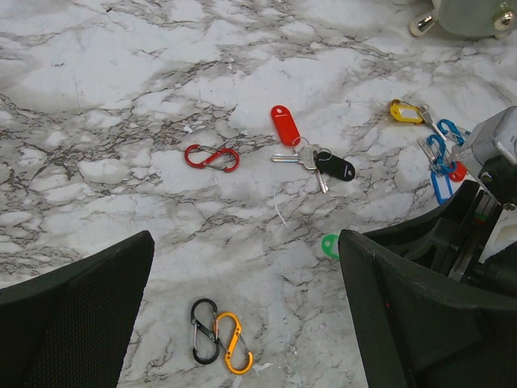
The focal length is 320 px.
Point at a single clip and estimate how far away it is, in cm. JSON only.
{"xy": [212, 157], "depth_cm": 29.5}
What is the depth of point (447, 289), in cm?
7.7
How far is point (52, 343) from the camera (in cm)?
7.6
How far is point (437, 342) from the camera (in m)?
0.069
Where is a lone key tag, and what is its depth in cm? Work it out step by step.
Position in the image: (329, 245)
Endpoints: (329, 234), (330, 257)
Size in pixels = sqrt((330 - 329)^2 + (257 - 234)^2) = 23 px
Physical size ≈ 2.3 cm
Distance from the camera = focal length * physical size / size in pixels = 320 * 2.3 / 23 = 32.0 cm
